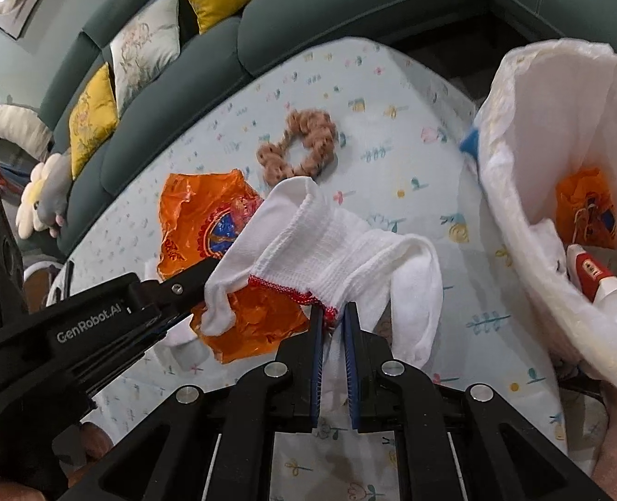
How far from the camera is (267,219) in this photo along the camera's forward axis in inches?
5.24

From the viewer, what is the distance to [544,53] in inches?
4.57

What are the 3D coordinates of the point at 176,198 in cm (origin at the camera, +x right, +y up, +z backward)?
(-8.6, 3.3, -17.1)

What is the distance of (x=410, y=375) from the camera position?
0.238 ft

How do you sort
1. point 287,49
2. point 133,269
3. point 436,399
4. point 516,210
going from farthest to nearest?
point 287,49, point 133,269, point 516,210, point 436,399

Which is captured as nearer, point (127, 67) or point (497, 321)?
point (497, 321)

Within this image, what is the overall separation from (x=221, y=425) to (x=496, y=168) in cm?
15.4

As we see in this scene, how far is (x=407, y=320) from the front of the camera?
116mm

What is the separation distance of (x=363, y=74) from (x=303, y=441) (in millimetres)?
304

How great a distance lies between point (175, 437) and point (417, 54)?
42.21 inches

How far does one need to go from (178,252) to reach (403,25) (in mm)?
742

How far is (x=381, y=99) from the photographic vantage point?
20.8cm

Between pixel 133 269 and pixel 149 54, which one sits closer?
pixel 133 269

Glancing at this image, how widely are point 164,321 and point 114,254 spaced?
382mm

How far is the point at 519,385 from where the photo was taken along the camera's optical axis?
0.349 ft

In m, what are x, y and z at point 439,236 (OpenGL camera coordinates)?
(0.076, 0.008, -0.155)

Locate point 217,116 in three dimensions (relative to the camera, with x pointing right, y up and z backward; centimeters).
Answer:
(-12.5, 17.7, -34.1)

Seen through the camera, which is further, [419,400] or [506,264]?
[506,264]

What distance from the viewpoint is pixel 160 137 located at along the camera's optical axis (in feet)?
2.410

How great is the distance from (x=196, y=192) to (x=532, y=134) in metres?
0.271

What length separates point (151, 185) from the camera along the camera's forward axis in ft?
1.251

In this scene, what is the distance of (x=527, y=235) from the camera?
3.95 inches

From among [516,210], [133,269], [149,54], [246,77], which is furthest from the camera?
[149,54]
